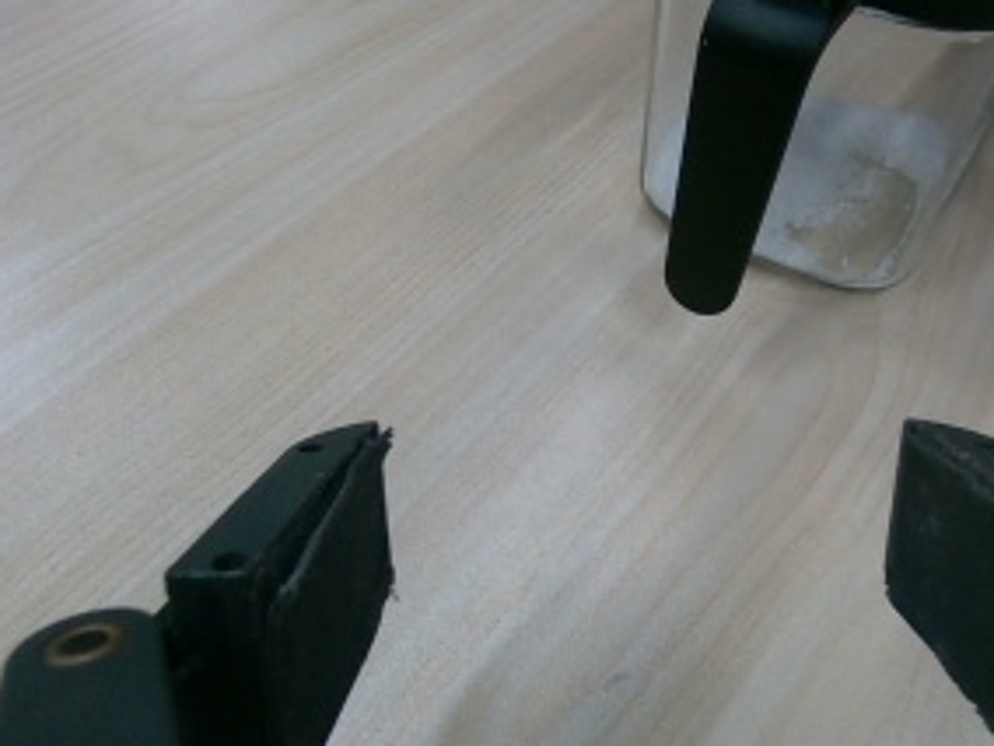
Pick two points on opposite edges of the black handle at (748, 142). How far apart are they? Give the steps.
True size ≈ 1.8 cm
Endpoints: (686, 117), (783, 157)
Size in the image = √((783 − 686)² + (157 − 117)²) = 105 px
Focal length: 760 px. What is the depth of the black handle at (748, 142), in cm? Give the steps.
Distance from the camera = focal length × true size / size in the image = 760 × 1.8 / 105 = 13.0 cm
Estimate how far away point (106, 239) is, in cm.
19.4
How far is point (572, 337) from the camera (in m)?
0.18
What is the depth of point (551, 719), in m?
0.13
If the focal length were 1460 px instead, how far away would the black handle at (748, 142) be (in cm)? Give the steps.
Distance from the camera = focal length × true size / size in the image = 1460 × 1.8 / 105 = 25.0 cm
